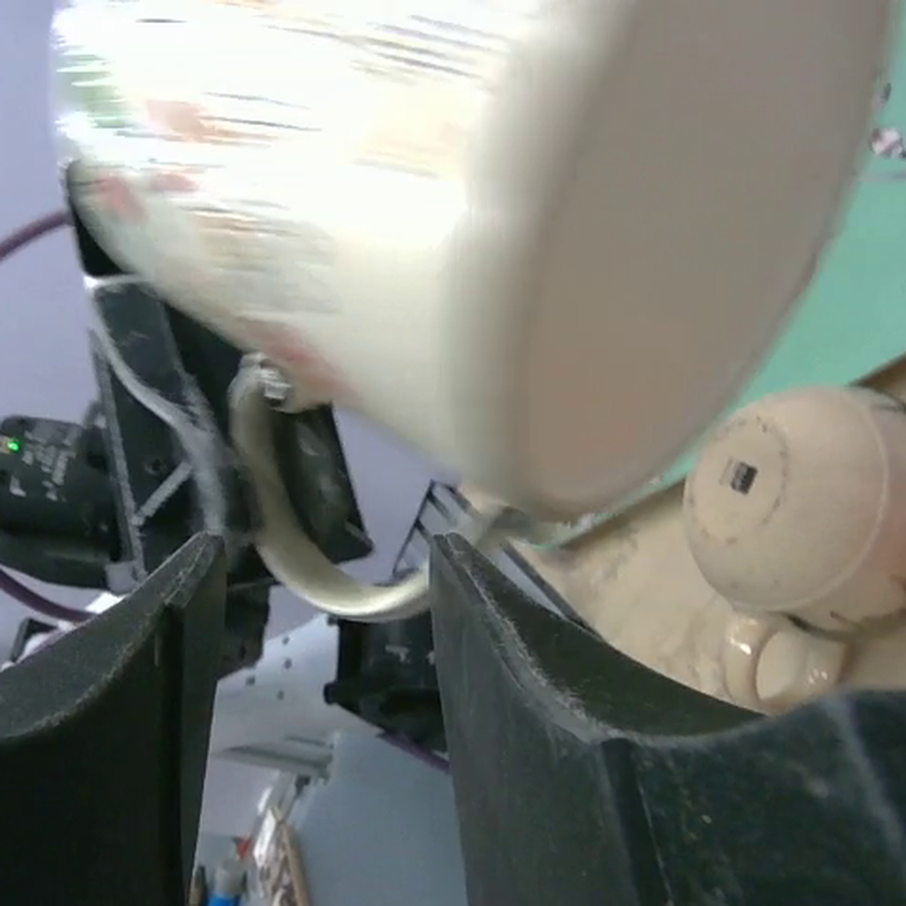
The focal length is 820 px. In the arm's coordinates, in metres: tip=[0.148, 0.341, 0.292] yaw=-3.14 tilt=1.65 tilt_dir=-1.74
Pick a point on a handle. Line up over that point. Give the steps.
Handle: at (752, 627)
Where the gripper would land: right of the picture
Gap right in the picture ≈ -0.070 m
Gap up in the picture ≈ 0.101 m
Picture right, in the arm's axes = (cos(yaw), sin(yaw)) = (cos(-3.14), sin(-3.14)) = (-1.000, -0.002)
Picture up, in the arm's axes = (-sin(yaw), cos(yaw)) = (0.002, -1.000)
Move = gap right · picture right + gap up · picture up = -0.070 · (-1.000, -0.002) + 0.101 · (0.002, -1.000) = (0.070, -0.101) m
Goal = tip + move = (0.148, 0.341) + (0.070, -0.101) = (0.218, 0.240) m
Distance to move = √(0.070² + (-0.101)²) = 0.123 m
Lined up before moving (within 0.02 m)? 0.123 ≥ 0.02, so no
